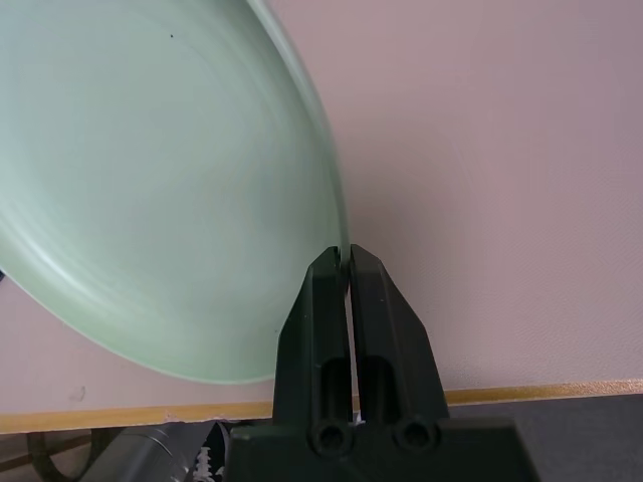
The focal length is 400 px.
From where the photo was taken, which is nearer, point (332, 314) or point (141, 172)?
point (332, 314)

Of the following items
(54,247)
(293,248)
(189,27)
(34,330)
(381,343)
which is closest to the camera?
(381,343)

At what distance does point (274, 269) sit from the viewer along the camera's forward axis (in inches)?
6.28

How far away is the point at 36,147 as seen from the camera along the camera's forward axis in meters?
0.164

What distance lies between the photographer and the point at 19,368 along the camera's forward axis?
10.31 inches

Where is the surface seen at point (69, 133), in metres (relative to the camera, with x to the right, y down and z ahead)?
(-0.100, -0.044, 0.158)

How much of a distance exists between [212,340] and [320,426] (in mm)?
129

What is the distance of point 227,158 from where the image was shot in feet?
0.477

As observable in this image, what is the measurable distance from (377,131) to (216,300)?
105mm

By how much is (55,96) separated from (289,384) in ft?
0.474

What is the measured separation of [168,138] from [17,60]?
6.2 cm

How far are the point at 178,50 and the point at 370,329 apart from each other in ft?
0.351

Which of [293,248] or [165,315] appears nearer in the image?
[293,248]

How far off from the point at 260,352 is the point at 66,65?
13.2 cm

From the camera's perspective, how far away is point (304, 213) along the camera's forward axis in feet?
0.473

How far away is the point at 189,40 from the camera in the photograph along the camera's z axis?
125mm

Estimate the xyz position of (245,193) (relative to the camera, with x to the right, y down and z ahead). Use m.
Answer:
(-0.028, -0.018, 0.151)

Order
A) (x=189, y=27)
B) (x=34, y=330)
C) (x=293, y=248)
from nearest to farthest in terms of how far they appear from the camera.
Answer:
(x=189, y=27)
(x=293, y=248)
(x=34, y=330)

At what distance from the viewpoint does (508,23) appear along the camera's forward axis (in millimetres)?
155

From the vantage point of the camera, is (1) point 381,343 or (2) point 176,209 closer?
(1) point 381,343

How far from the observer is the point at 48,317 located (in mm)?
253

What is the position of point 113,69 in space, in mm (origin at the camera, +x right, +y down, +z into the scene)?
(-72, -61, 138)

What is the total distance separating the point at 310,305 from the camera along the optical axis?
0.099m
